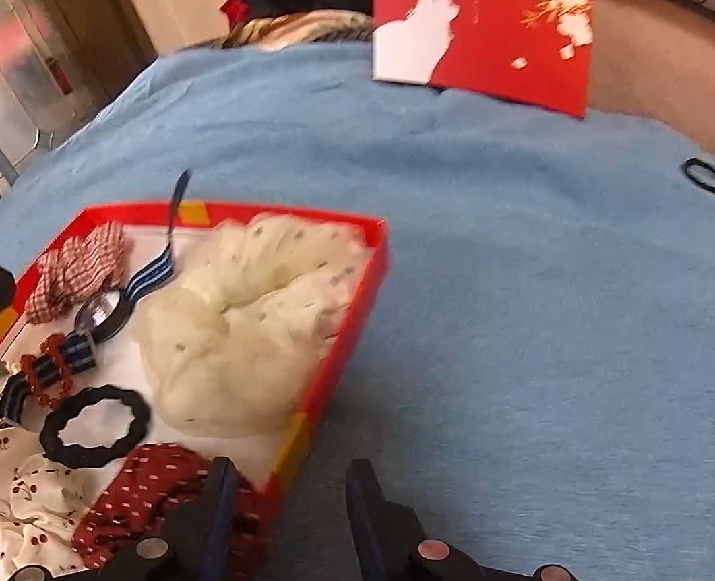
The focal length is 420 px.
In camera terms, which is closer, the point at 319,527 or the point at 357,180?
the point at 319,527

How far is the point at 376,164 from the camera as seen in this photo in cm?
30.3

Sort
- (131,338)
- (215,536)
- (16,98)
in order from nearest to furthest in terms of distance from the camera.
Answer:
(215,536) < (131,338) < (16,98)

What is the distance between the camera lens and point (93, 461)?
144mm

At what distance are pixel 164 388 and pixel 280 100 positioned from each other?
374 mm

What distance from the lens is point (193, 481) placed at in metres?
0.13

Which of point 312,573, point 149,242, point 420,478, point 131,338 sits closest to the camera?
point 312,573

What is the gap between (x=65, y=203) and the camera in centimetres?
36.9

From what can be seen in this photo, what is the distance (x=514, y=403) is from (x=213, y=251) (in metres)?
0.17

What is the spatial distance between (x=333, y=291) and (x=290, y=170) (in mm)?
166

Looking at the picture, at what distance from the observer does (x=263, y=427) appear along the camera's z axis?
162 mm

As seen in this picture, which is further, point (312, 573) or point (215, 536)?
point (312, 573)

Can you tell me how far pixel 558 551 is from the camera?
126 mm

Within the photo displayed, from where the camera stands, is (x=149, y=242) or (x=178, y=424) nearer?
(x=178, y=424)

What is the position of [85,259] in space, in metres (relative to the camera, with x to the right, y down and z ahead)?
(-0.182, -0.028, 0.239)

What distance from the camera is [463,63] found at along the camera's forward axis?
382 mm

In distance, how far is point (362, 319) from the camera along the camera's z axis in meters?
0.20

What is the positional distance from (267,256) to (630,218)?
243mm

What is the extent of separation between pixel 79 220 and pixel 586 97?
19.02 inches

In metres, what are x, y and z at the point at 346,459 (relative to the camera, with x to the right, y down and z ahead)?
(-0.004, 0.070, 0.164)

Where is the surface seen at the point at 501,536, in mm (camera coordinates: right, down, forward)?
(60, 91, 134)

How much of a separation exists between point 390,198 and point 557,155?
0.14 meters

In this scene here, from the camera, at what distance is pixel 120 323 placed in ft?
0.72
